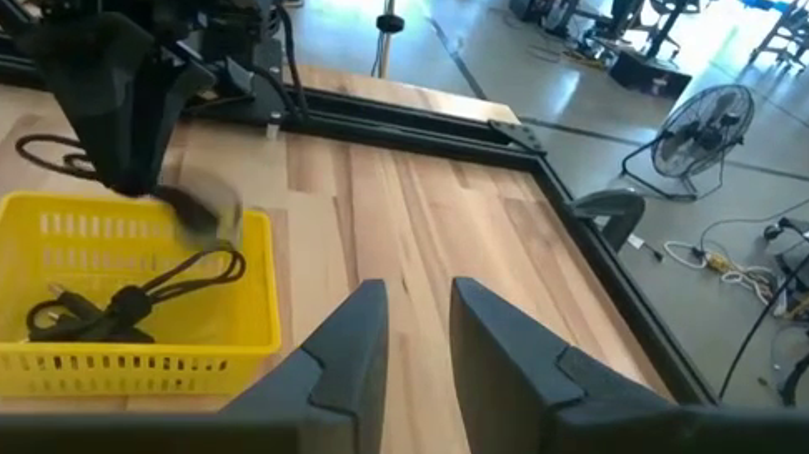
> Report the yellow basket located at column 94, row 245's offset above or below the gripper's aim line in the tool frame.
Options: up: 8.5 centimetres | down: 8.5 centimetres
down: 8.5 centimetres
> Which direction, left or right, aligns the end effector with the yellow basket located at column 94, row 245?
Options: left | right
left
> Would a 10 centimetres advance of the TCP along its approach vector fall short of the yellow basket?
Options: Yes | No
Yes
